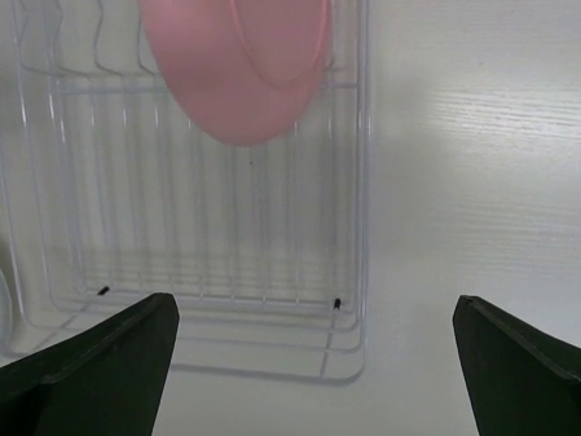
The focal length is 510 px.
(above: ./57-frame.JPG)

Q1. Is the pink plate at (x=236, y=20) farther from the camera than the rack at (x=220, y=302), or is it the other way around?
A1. The rack.

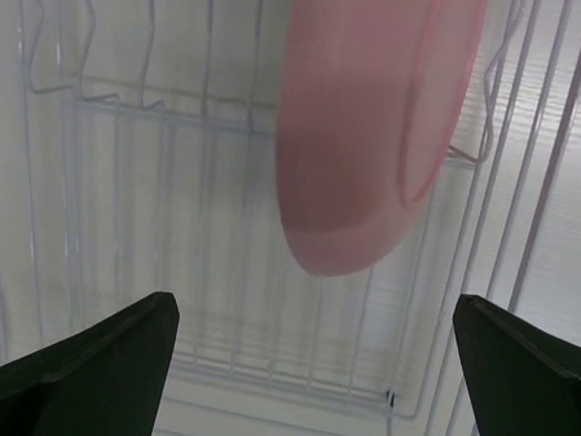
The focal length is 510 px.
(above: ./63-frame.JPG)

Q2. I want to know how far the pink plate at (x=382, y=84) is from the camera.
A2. Roughly 0.146 m.

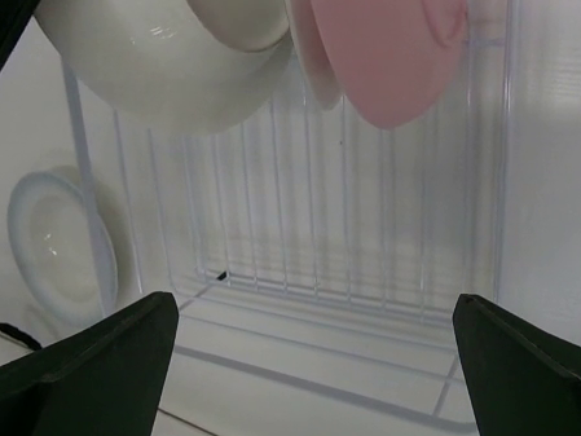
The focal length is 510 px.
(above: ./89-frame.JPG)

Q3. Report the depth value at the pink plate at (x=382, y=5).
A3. Roughly 0.178 m.

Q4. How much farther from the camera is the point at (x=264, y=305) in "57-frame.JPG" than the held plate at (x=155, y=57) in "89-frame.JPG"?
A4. 0.262 m.

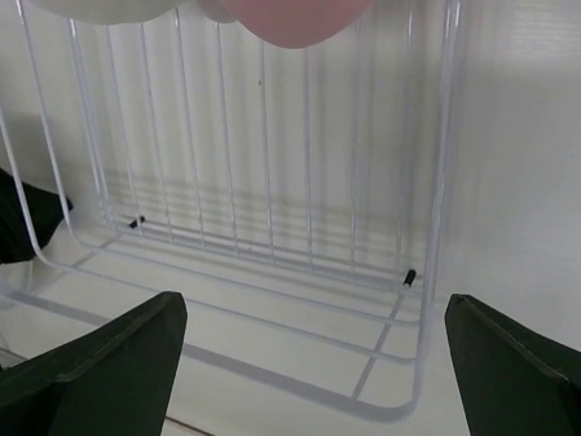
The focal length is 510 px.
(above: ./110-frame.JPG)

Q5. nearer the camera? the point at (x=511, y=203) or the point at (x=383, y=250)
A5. The point at (x=511, y=203).

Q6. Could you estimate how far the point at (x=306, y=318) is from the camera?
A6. Roughly 0.389 m.

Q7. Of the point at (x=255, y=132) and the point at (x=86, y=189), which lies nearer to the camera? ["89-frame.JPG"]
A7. The point at (x=255, y=132).

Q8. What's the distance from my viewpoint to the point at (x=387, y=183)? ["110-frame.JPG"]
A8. Roughly 0.318 m.

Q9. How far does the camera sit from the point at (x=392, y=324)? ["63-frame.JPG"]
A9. Roughly 0.373 m.

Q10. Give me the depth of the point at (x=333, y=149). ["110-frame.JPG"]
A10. Roughly 0.329 m.

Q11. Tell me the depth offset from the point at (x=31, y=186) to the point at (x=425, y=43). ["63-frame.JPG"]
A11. Roughly -0.241 m.

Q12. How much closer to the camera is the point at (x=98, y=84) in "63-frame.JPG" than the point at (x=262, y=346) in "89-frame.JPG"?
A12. 0.134 m.

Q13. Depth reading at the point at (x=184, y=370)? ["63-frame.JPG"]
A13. Roughly 0.422 m.

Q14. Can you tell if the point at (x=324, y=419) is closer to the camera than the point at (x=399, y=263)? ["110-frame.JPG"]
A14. Nope.

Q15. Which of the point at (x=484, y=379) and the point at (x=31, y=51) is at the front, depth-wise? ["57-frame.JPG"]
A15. The point at (x=484, y=379).

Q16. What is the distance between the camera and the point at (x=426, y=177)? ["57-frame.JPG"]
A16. Roughly 0.427 m.

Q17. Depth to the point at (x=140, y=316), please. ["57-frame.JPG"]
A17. Roughly 0.123 m.

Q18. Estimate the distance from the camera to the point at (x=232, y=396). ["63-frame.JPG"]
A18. Roughly 0.421 m.

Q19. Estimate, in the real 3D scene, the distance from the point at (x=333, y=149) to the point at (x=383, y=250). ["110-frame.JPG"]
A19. Roughly 0.074 m.

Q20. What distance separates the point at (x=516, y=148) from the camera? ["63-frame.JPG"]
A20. Roughly 0.319 m.

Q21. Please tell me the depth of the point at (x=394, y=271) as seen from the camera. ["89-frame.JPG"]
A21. Roughly 0.400 m.

